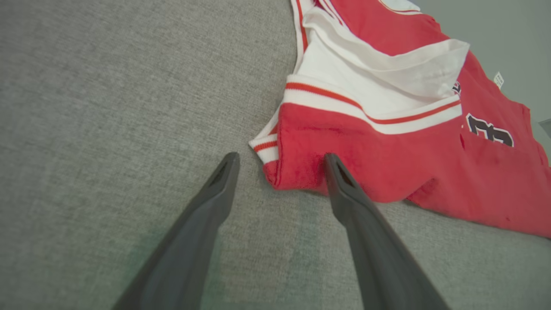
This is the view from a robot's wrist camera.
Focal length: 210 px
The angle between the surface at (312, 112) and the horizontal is 10°.
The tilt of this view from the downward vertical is 26°.
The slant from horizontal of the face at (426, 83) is 55°.
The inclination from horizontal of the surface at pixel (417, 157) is 12°.
